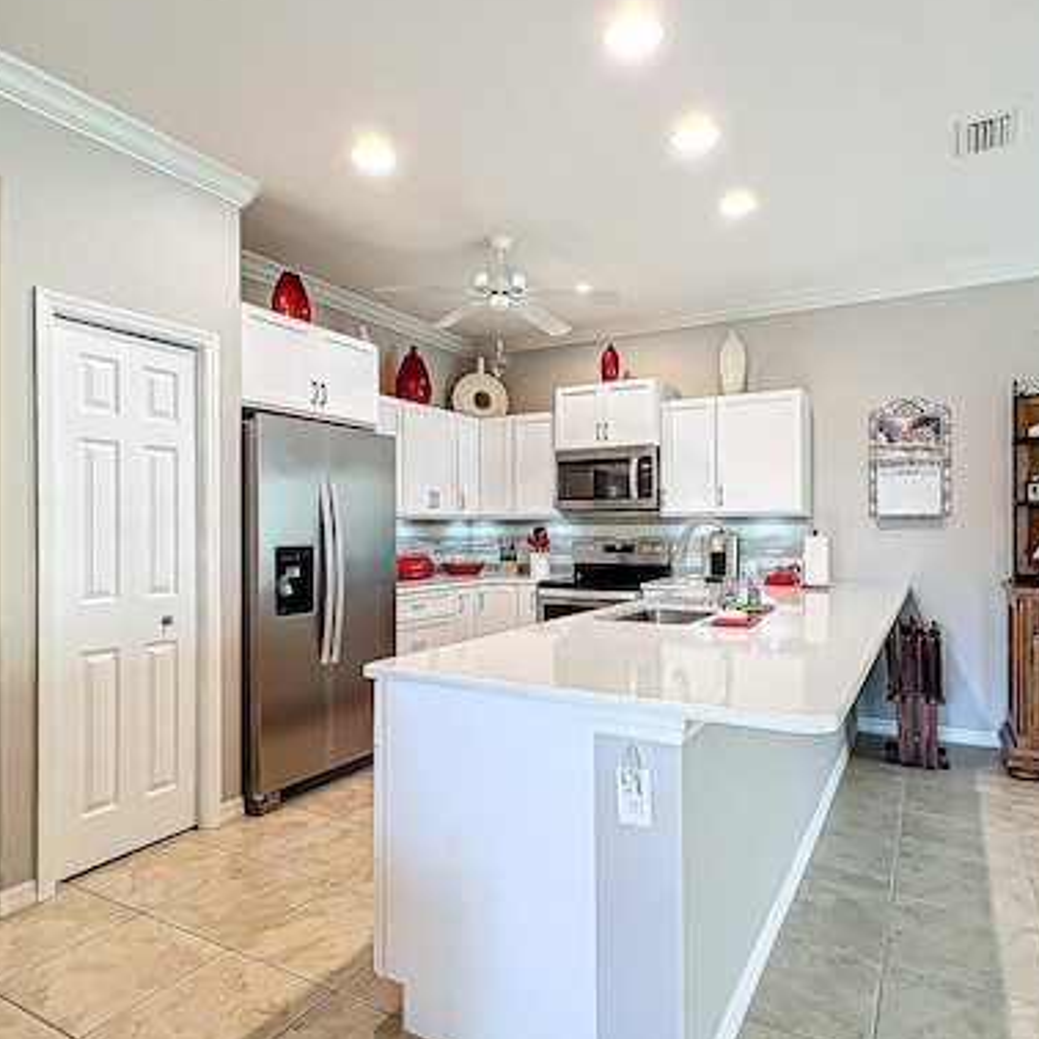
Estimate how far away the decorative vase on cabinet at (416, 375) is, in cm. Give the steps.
Edge pixels: (415, 345), (415, 403)
True size ≈ 39.0 cm
Size in the image = 403 - 345 = 58 px
Focal length ≈ 740 px
Depth = focal length * true size / size in the image = 740 * 39.0 / 58 = 497.6 cm
